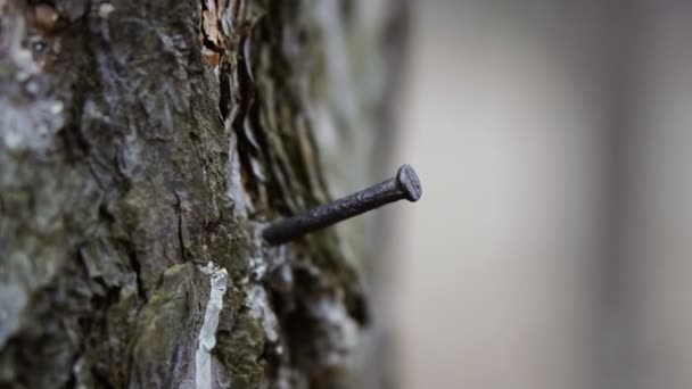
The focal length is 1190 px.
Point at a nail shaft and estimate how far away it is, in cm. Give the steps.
Location: (346, 207)
Opposite edges: (264, 239), (418, 180)
Size in pixels = √((418 - 264)² + (239 - 180)²) = 165 px
Actual size ≈ 4.2 cm
Depth = focal length × actual size / size in pixels = 1190 × 4.2 / 165 = 30.3 cm
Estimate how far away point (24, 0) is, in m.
0.276
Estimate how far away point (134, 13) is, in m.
0.291
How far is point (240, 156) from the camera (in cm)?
32.9
